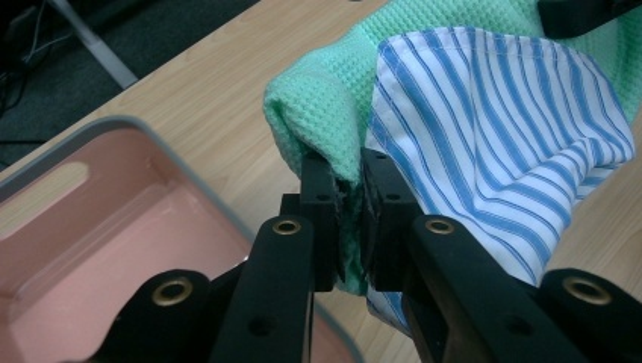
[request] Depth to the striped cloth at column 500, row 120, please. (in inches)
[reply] about 4.2 inches
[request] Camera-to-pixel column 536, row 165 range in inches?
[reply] about 4.0 inches
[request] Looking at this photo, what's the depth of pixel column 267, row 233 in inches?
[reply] about 2.8 inches
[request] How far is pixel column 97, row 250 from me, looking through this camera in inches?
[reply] about 11.2 inches
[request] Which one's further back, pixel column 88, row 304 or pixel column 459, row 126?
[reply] pixel column 88, row 304
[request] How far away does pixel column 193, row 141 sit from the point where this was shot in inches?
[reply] about 13.4 inches
